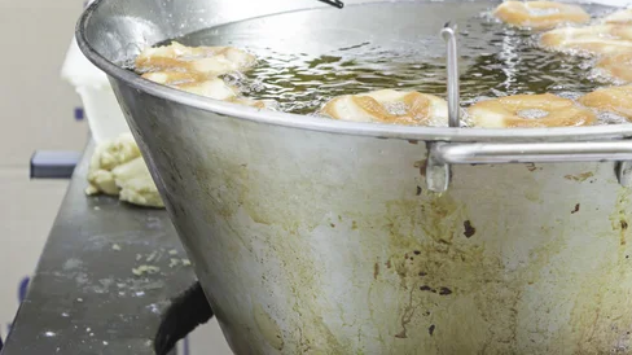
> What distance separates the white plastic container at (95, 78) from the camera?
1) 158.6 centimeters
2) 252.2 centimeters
1
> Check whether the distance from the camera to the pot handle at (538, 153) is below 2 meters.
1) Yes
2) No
1
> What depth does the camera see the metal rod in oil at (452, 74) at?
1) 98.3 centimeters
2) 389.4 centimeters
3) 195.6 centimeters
1
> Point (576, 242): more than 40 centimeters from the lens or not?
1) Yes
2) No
1
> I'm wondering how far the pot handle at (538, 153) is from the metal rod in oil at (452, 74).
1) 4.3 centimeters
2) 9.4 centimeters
2
